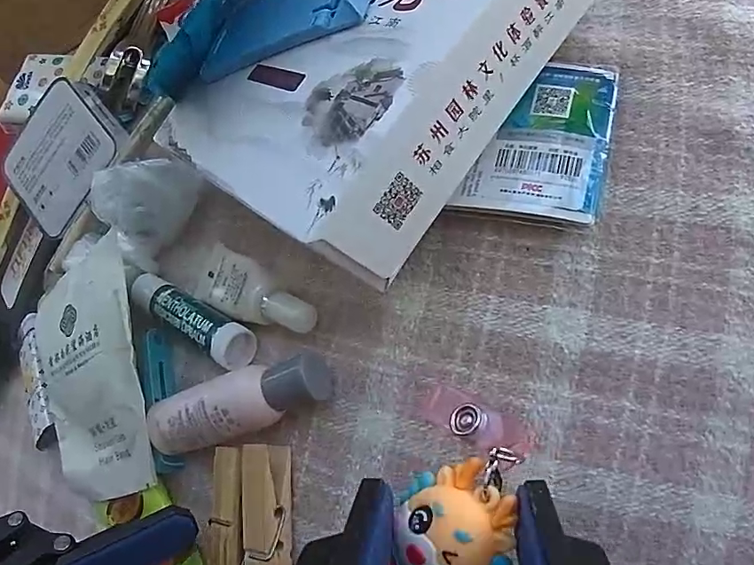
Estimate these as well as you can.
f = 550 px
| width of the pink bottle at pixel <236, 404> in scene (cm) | 1.9 |
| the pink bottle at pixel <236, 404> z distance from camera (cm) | 15.7 |
